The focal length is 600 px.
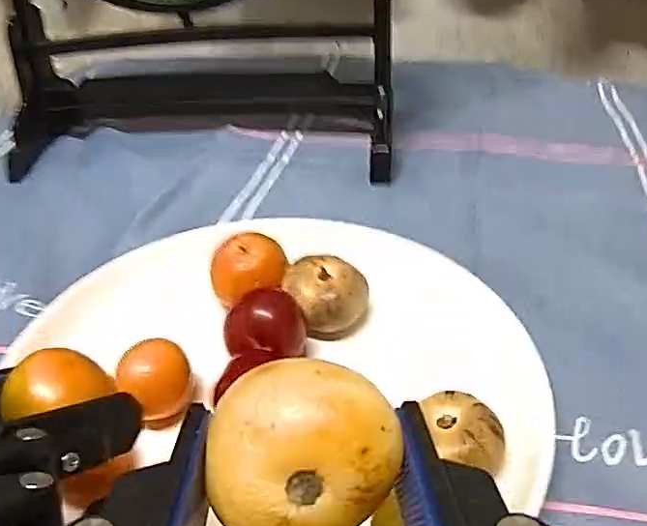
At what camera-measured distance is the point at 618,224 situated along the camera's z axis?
37.5cm

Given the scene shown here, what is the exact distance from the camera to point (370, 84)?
0.484m

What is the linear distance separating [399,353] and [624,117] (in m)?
0.370

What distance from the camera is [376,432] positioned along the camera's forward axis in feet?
0.340

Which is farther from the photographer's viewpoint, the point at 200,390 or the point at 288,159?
the point at 288,159

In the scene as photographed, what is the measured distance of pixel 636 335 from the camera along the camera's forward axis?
294 mm

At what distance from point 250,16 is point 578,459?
1.078 metres

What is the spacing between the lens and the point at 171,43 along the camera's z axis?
0.488m

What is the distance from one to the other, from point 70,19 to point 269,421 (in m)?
1.374

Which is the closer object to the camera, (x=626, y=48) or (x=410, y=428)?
(x=410, y=428)

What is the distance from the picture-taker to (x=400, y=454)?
0.350ft

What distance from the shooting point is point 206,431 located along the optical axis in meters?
0.108

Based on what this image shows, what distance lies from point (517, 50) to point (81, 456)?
43.22 inches

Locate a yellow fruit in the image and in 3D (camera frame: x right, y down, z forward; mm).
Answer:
(307, 471), at (-3, 36, 98)

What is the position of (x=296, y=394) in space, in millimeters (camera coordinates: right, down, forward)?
(-5, 23, 105)

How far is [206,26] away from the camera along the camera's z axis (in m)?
0.481

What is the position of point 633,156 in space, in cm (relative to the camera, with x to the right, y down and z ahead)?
(25.9, -8.9, 44.3)

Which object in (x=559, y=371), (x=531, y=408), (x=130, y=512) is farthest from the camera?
(x=559, y=371)
